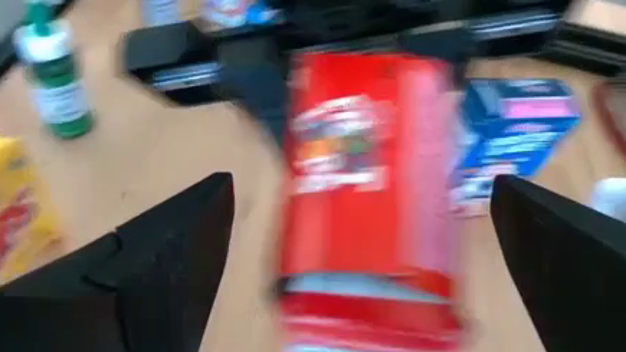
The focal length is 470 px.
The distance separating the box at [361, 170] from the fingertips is 0.7 centimeters.
